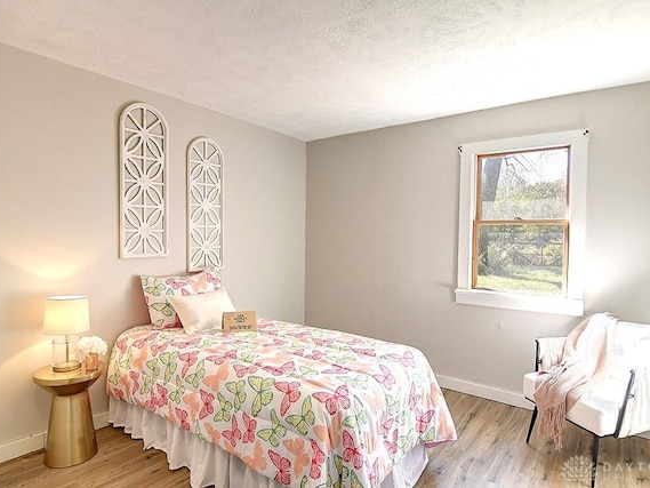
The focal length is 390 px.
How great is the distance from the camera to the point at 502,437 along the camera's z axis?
2800mm

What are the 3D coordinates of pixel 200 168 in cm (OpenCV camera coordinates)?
(-111, -67, 352)

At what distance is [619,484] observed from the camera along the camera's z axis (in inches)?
89.3

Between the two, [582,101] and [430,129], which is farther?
[430,129]

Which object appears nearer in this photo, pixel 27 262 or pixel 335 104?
pixel 27 262

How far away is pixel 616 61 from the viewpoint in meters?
2.45

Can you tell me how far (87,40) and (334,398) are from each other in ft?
8.12

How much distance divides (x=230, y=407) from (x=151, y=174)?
199cm

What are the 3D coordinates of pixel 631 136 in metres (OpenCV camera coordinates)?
(2.21, -0.78, 2.81)

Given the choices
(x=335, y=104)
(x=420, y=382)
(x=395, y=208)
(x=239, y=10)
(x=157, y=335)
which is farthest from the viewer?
(x=395, y=208)

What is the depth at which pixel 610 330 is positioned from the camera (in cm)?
261

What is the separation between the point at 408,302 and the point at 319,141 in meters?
2.10

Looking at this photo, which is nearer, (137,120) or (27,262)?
(27,262)

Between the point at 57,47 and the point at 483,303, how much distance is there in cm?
367

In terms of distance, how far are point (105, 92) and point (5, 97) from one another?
0.62m

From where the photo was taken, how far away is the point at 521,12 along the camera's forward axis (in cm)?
193

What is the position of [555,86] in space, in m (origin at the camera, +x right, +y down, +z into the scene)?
(1.70, -1.16, 2.88)

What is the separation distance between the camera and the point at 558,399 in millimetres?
2438

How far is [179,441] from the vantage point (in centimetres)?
242

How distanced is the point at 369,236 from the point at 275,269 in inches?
42.9

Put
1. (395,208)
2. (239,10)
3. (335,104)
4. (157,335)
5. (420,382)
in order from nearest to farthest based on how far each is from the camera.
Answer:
(239,10) < (420,382) < (157,335) < (335,104) < (395,208)

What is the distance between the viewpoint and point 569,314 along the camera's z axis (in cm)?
305

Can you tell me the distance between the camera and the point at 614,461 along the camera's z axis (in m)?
2.50
